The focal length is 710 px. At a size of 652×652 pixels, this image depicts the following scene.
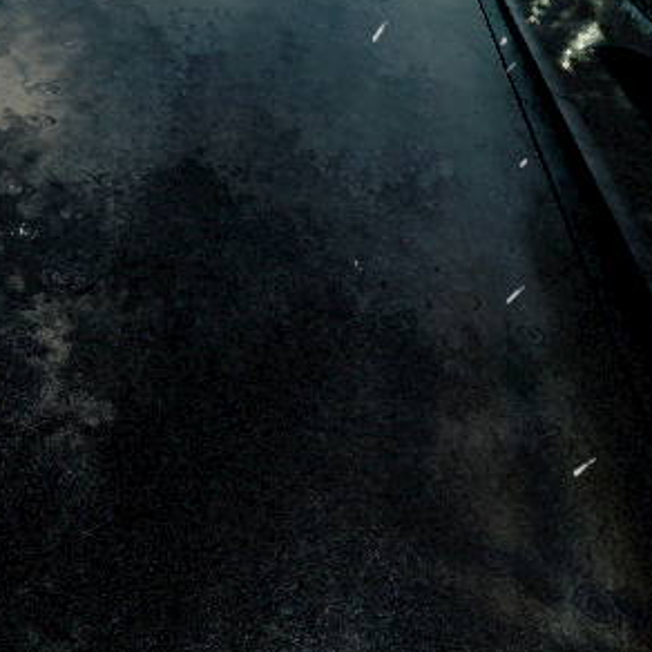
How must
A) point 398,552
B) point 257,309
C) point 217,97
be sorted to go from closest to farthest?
point 398,552 → point 257,309 → point 217,97

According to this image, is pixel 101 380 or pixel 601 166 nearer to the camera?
pixel 101 380

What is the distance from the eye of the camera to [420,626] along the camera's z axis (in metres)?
3.22

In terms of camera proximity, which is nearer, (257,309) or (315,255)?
(257,309)

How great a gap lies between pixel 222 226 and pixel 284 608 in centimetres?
336

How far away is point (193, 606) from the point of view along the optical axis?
3108 mm

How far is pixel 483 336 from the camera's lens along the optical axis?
17.8ft

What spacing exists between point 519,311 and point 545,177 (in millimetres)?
3328

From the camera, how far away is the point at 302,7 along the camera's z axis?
37.5 ft

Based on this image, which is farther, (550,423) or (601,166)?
(601,166)

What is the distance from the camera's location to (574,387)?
16.9ft

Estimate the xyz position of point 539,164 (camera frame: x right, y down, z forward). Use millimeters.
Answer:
(2681, -1952, 8898)

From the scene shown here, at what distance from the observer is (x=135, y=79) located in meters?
7.65

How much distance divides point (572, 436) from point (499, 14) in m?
12.6

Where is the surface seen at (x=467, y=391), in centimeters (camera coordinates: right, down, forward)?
(99, 46, 481)

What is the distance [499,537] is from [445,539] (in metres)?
0.33

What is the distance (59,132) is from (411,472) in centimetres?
415

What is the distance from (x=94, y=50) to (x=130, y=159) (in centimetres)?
224

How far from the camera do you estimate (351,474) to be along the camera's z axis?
13.0 ft

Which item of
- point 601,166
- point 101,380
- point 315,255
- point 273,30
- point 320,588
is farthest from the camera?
point 273,30

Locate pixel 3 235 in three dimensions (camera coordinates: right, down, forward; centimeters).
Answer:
(-199, -52, 506)

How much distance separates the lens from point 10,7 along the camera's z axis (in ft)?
27.1

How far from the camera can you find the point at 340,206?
21.6 ft
